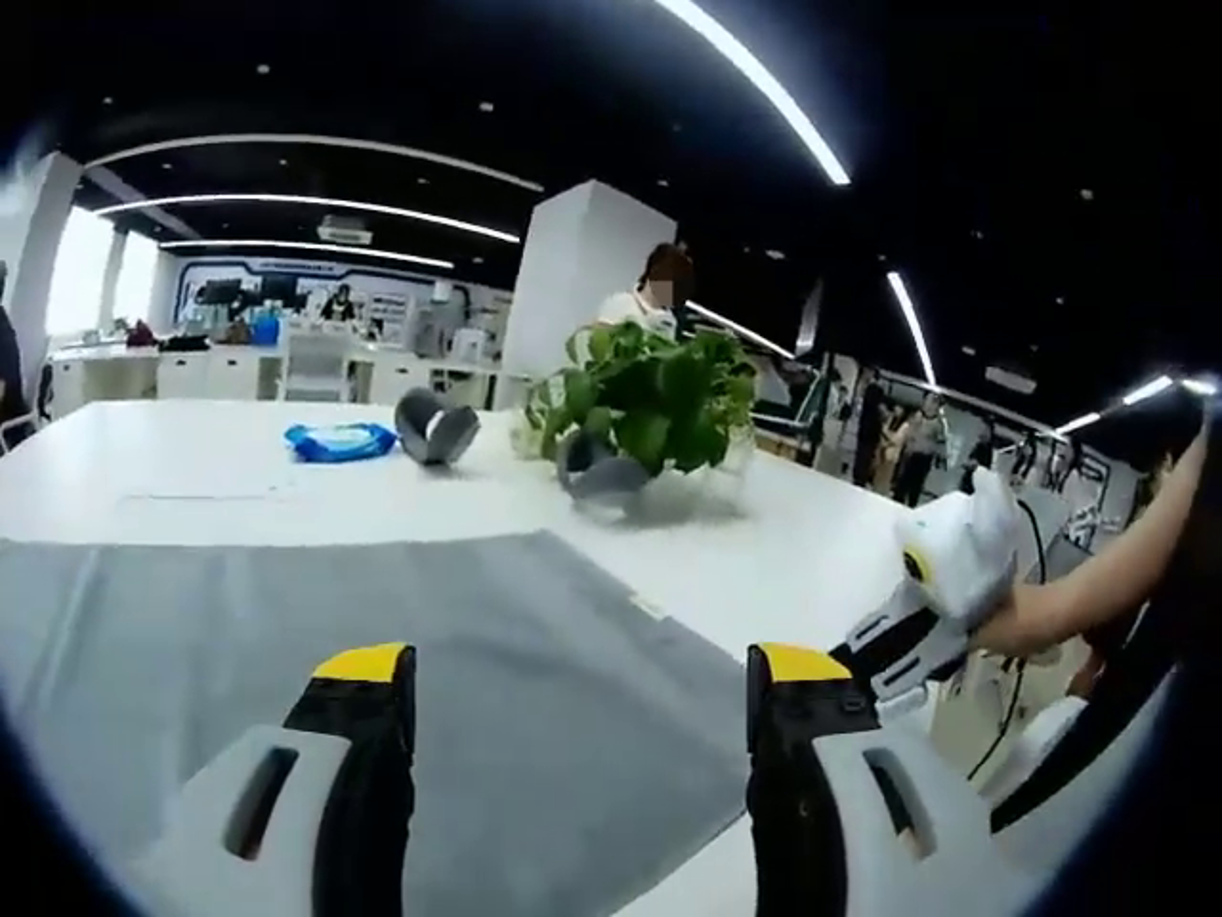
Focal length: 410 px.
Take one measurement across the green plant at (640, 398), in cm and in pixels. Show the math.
Real size ≈ 38.8 cm
Opposite edges: (533, 388), (750, 409)
Size in pixels = √((750 - 533)² + (409 - 388)²) = 218 px
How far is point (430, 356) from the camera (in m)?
3.140
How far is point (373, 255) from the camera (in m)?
5.083
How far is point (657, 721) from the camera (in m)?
0.212
